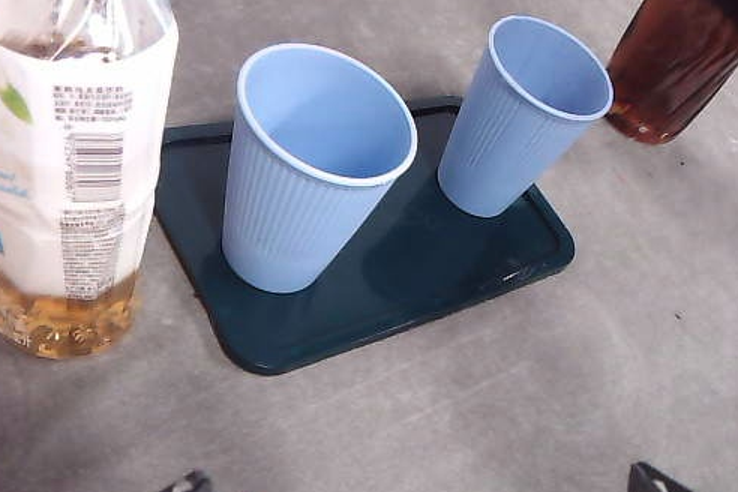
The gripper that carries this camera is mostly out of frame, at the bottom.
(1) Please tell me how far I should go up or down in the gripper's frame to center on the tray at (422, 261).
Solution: down: 43 millimeters
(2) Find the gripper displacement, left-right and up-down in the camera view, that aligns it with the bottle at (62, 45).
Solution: left: 101 millimeters, up: 77 millimeters
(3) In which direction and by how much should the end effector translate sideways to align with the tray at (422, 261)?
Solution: left: 1 millimeter
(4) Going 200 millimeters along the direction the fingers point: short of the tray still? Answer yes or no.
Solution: yes
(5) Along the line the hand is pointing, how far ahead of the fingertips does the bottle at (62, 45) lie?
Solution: 100 millimeters
